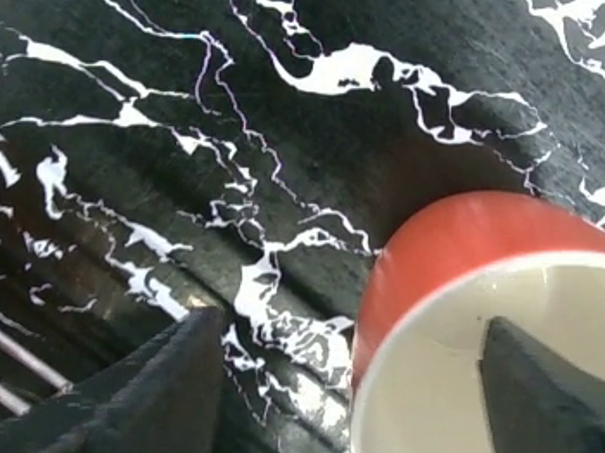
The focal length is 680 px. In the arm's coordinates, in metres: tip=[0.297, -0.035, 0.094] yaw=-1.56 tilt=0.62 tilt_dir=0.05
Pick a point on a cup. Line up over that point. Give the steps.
Cup: at (483, 255)
Where the gripper would land: (356, 239)
Offset right in the image ≈ 0.028 m
Offset up in the image ≈ 0.020 m (as if seen from straight overhead; perspective puts the point's pixel below the landing spot)
Image right, in the arm's axes = (cos(yaw), sin(yaw)) = (cos(-1.56), sin(-1.56)) = (0.011, -1.000)
Image up, in the arm's axes = (-sin(yaw), cos(yaw)) = (1.000, 0.011)
Move = offset right · image right + offset up · image up = 0.028 · (0.011, -1.000) + 0.020 · (1.000, 0.011) = (0.020, -0.028) m
Goal = tip + move = (0.297, -0.035) + (0.020, -0.028) = (0.317, -0.063) m
Distance to move = √(0.020² + (-0.028)²) = 0.034 m
Lined up to begin with (within 0.02 m)? 0.034 ≥ 0.02, so no
